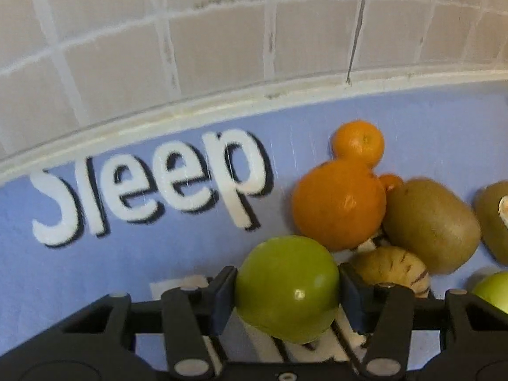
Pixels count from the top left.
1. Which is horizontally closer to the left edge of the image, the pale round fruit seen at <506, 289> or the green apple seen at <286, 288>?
The green apple
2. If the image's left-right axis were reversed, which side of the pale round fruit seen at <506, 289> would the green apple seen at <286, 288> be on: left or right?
Right
